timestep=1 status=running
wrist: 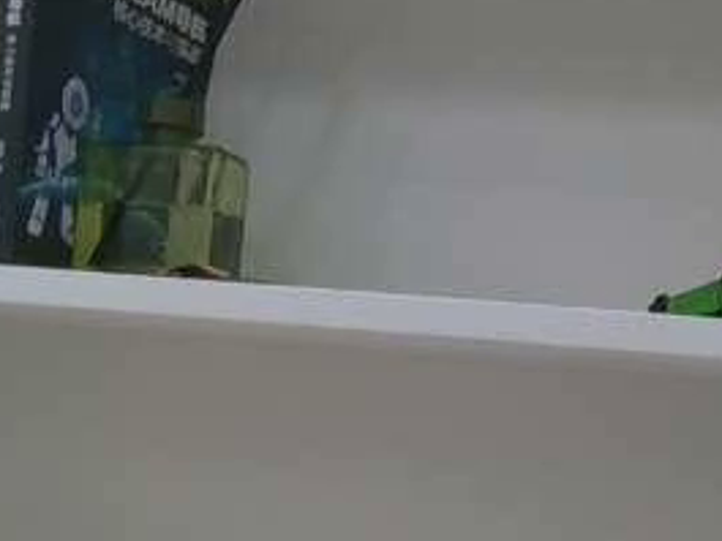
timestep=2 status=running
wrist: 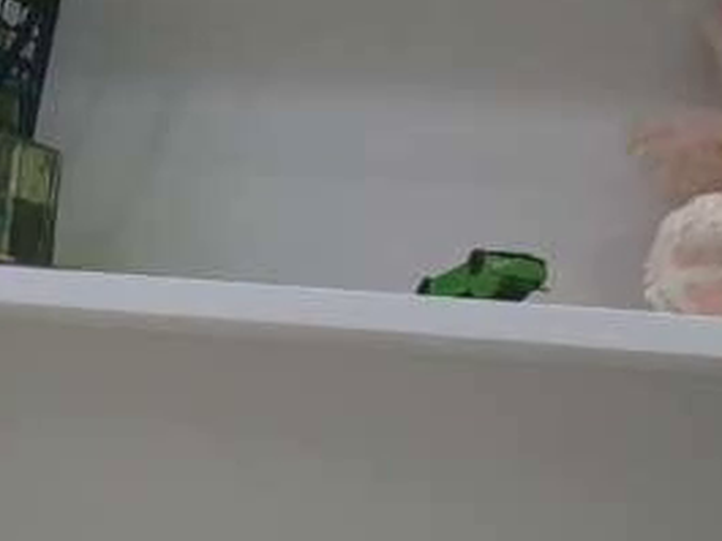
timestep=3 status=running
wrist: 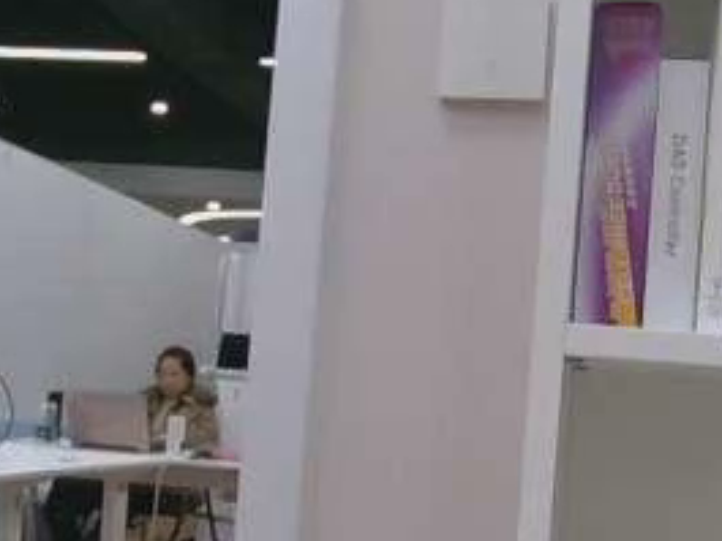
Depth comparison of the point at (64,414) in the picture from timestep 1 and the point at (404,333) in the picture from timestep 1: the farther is the point at (64,414) in the picture from timestep 1.
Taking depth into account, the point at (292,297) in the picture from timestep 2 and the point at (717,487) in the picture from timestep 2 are 13 in apart.
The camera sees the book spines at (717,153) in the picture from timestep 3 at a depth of 25 in.
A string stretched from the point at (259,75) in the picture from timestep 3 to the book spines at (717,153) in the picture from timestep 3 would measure 225 in.
